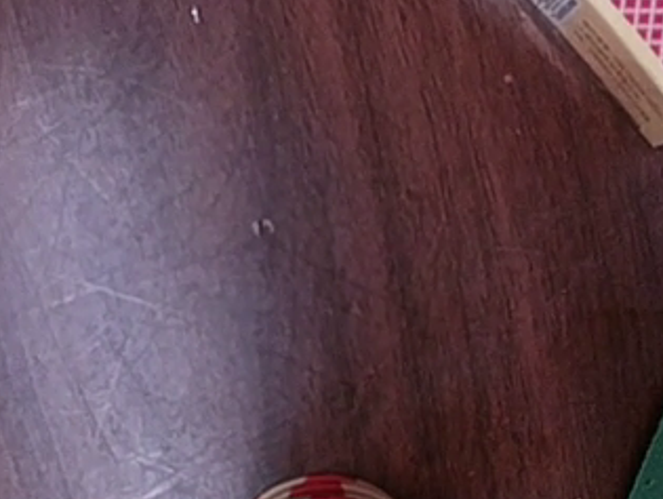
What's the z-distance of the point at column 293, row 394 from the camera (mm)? 138 mm
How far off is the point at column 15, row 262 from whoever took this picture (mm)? 138 mm
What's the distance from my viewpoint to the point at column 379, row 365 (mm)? 138 mm
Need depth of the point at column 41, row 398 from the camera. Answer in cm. 13.8 cm
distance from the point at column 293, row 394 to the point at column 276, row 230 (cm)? 3.2 cm
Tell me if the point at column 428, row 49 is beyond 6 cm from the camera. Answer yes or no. yes
